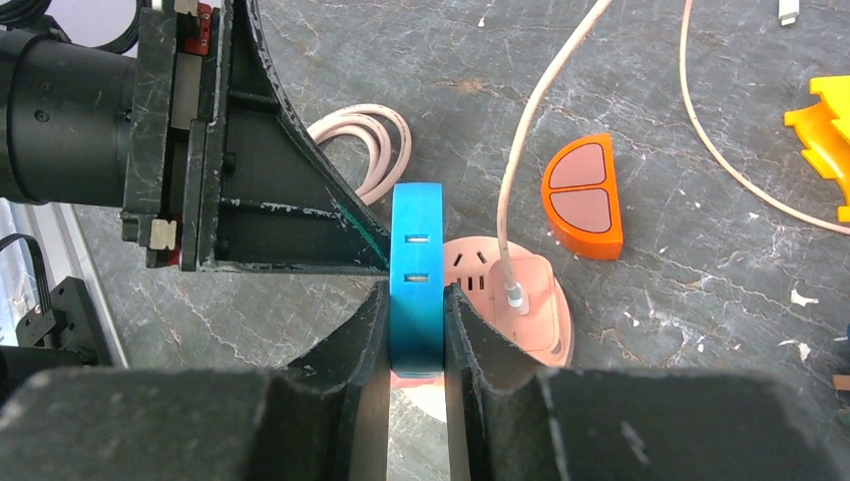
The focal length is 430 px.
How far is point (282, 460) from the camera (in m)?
0.037
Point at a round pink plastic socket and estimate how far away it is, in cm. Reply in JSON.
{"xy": [467, 272], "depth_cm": 23.0}
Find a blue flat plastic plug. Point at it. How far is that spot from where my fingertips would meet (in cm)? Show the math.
Where the fingertips would meet: at (418, 290), depth ~ 15.0 cm
Blue flat plastic plug: at (415, 230), depth ~ 13.8 cm
Ahead = object depth - fingertip depth = 13.8 - 15.0 = -1.2 cm
Right of the fingertips ~ -0.1 cm
Down from the fingertips ~ -2.0 cm
Distance = sqrt(ahead**2 + right**2 + down**2) = sqrt((-1.2)**2 + (-0.1)**2 + (-2.0)**2) = 2.3 cm
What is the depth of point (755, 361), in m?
0.208
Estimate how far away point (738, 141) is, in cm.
24.2
